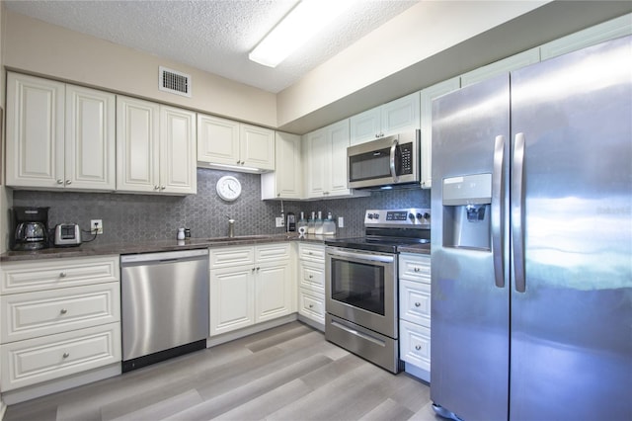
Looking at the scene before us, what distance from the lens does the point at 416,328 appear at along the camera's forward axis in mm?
1968

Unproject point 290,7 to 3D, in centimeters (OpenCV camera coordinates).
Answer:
(-17, -138, 191)

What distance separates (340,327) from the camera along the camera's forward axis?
2506 mm

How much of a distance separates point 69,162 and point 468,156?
110 inches

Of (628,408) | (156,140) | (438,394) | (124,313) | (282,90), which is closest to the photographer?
(628,408)

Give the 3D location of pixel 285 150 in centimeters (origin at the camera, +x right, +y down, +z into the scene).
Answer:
(-37, -73, 345)

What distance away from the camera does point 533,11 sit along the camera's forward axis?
141 centimetres

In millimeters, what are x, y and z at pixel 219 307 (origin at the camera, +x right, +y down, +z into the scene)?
(-876, 885, 2559)

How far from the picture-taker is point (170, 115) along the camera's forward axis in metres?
2.62

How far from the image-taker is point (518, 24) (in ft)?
4.97

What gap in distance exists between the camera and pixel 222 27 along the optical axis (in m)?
2.09

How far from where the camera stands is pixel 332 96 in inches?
99.9

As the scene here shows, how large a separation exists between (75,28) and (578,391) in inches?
144

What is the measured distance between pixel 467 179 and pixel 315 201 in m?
2.49

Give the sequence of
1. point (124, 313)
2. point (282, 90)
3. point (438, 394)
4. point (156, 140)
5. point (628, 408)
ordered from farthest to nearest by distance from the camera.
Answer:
point (282, 90)
point (156, 140)
point (124, 313)
point (438, 394)
point (628, 408)

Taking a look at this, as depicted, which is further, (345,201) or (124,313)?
(345,201)

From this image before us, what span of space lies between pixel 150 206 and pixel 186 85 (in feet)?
3.95

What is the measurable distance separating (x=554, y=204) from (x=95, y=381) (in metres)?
2.98

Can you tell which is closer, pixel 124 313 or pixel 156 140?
pixel 124 313

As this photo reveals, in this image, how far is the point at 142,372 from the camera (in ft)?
6.98

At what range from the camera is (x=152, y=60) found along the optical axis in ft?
8.06

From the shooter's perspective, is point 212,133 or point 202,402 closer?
point 202,402

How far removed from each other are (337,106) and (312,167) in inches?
36.3
